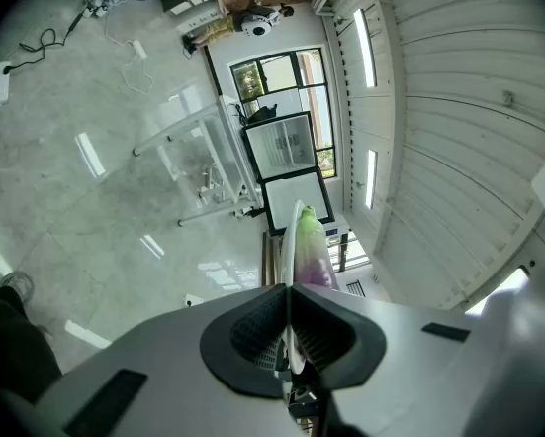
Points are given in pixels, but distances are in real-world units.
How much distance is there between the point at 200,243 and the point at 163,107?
57.06 inches

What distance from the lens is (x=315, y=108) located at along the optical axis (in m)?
3.128

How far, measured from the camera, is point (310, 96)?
2937 millimetres

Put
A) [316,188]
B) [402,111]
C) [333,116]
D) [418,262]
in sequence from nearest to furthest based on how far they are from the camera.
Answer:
1. [316,188]
2. [402,111]
3. [418,262]
4. [333,116]

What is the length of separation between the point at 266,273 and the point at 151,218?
2.383 meters

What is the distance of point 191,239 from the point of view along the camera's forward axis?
53.37 inches

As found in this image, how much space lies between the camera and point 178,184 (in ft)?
4.307

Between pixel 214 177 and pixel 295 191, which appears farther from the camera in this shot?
pixel 214 177

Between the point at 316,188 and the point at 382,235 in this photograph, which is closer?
the point at 316,188

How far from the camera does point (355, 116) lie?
269.8cm

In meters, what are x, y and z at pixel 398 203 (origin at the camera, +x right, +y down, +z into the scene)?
(2.285, -0.254, 2.190)

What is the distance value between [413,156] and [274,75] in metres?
3.321

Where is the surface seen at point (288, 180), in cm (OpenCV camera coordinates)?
(11.3, -27.3, 105.2)

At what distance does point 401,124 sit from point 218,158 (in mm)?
2437

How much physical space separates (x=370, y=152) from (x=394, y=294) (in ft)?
9.717

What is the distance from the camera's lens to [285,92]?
257.6 cm

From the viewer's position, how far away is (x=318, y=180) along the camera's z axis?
1.018 m

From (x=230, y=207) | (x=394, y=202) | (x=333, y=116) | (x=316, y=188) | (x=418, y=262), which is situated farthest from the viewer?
(x=333, y=116)

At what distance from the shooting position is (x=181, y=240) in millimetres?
1222

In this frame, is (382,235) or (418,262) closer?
(418,262)

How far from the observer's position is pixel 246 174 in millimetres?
977

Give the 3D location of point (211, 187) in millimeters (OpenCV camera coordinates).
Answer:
(-765, -375, 1778)

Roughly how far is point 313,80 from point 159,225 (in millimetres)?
4134
